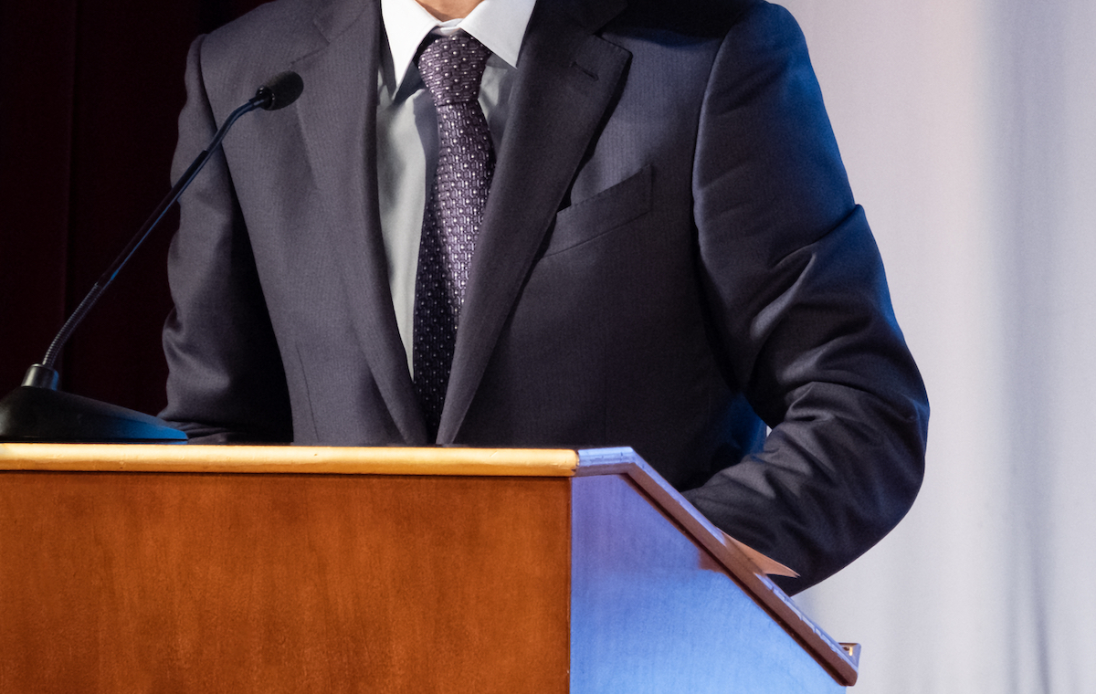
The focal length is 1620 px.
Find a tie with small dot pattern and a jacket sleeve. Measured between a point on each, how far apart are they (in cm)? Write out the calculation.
Tie with small dot pattern: pixel (448, 209), depth: about 131.0 cm
Jacket sleeve: pixel (217, 300), depth: about 140.9 cm
Difference in the image plane: about 21.9 cm
Depth difference = 140.9 - 131.0 = 9.9 cm
Total distance = sqrt(difference in the image plane^2 + depth difference^2) = sqrt(21.9^2 + 9.9^2) = 24.0 cm
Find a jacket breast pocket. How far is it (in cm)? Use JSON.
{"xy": [602, 213], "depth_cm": 129.3}
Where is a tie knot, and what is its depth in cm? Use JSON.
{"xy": [453, 68], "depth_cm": 133.9}
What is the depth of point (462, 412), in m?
1.251
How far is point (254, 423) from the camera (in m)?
1.435
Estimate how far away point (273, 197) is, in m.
1.379
